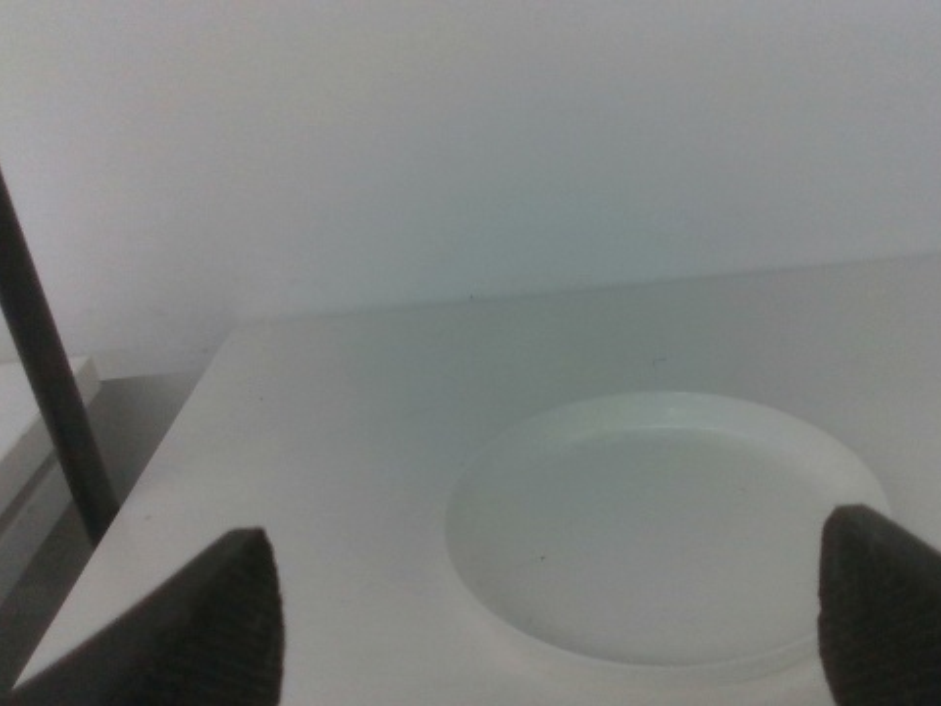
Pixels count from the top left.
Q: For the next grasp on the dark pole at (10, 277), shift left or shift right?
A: left
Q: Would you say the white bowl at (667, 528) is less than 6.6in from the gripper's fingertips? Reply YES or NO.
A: NO
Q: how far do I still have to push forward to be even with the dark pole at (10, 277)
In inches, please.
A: 11.6in
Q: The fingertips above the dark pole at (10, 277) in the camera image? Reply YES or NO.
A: NO
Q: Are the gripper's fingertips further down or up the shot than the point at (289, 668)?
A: up
